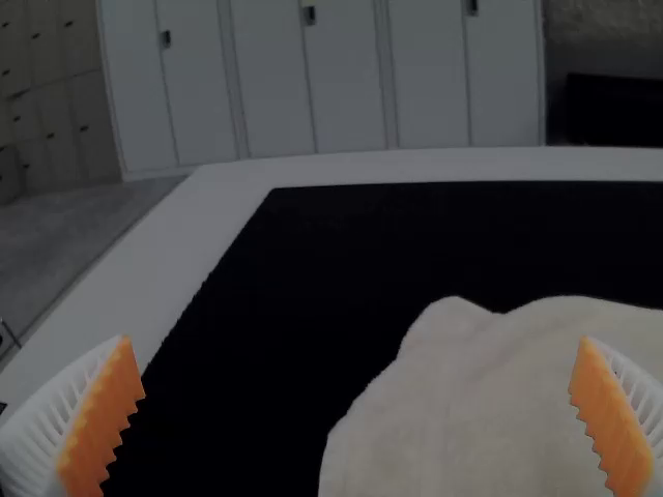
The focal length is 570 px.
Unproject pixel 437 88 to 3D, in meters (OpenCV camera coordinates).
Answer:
(0.469, -1.052, 3.373)

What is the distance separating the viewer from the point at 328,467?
346mm

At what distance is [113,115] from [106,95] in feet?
0.557

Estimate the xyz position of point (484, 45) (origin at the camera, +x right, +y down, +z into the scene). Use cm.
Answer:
(74.7, -130.3, 319.3)

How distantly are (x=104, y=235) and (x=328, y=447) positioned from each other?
9.765 ft

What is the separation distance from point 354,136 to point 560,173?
2.789 metres

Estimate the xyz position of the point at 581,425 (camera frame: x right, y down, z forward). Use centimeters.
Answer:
(15.6, 11.8, 36.3)

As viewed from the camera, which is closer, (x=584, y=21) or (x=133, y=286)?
(x=133, y=286)

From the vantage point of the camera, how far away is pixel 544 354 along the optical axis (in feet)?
1.458

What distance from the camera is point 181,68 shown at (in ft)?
11.421

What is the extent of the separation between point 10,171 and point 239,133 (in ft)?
7.152

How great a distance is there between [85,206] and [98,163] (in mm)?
553

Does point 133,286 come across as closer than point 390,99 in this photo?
Yes

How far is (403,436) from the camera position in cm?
36.6

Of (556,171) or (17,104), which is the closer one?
(556,171)

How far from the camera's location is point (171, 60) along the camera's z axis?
136.16 inches

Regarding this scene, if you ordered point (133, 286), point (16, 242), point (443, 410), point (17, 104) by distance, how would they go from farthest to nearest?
1. point (17, 104)
2. point (16, 242)
3. point (133, 286)
4. point (443, 410)

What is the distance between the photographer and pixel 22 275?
8.414 ft

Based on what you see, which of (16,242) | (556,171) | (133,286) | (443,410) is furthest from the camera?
(16,242)

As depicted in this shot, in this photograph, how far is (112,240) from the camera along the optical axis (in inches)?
113.09

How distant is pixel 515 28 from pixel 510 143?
0.765 meters

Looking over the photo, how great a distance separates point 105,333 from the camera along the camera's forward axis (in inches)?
22.05

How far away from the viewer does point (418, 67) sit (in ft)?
10.911
